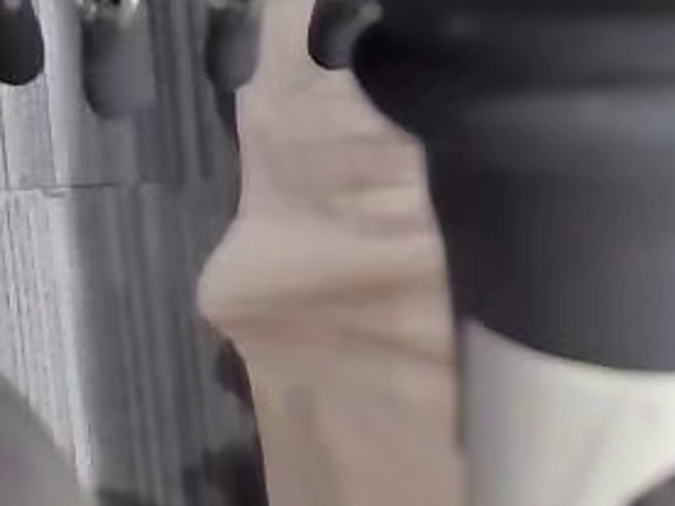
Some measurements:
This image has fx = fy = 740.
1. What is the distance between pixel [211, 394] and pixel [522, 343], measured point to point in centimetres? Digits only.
65.1
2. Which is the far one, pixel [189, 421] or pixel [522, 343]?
pixel [189, 421]
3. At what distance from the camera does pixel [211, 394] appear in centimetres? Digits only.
69.9
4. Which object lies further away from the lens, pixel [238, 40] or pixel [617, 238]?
pixel [238, 40]
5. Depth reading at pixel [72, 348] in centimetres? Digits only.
61.1
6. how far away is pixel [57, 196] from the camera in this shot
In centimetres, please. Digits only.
60.4
